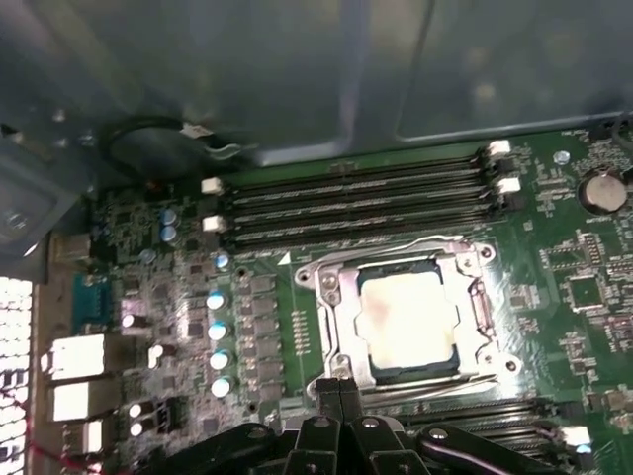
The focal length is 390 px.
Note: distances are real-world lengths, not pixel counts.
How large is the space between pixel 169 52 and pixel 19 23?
0.041 metres

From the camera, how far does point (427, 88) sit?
0.549 feet

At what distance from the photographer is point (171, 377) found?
0.194 m

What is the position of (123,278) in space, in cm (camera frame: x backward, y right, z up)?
(-20.7, -10.1, -2.0)

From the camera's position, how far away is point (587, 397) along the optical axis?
0.601ft

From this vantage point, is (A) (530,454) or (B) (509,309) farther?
(B) (509,309)

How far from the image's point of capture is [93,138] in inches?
6.57

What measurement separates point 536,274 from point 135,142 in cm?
20.3

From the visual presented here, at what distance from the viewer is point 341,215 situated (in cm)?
20.7

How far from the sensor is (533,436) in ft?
0.579

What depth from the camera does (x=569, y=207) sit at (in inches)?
8.07

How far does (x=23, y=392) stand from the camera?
0.157m

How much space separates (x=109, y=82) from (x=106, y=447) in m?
0.157

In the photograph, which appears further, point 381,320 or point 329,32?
point 381,320

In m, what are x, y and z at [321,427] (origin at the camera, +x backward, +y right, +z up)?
(-0.107, 0.002, -0.051)

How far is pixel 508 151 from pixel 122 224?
0.677ft

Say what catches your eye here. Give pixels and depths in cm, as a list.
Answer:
- motherboard [584,287]: 19.5 cm
- cpu [407,321]: 18.7 cm
